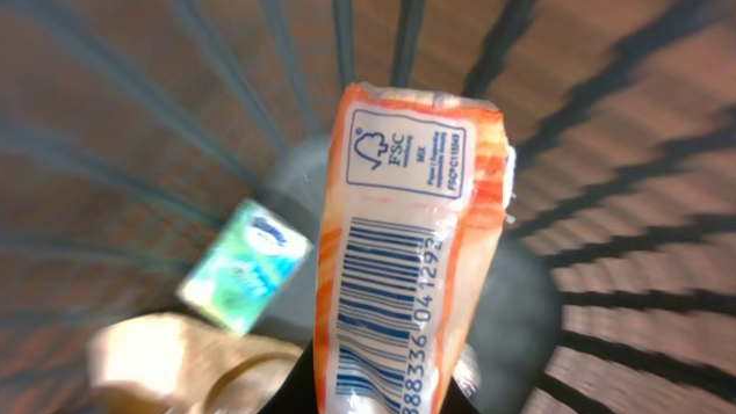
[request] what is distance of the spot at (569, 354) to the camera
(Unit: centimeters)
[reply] 22.8 centimeters.
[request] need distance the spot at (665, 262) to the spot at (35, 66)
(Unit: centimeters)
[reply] Straight line: 24.7 centimeters.
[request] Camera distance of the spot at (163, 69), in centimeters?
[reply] I'd estimate 14.9 centimeters.
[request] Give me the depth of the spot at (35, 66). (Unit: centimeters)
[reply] That's 11.2 centimeters.
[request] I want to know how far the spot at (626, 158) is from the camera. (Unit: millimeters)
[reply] 138 millimeters, roughly.
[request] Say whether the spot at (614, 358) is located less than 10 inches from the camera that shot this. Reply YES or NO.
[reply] YES.
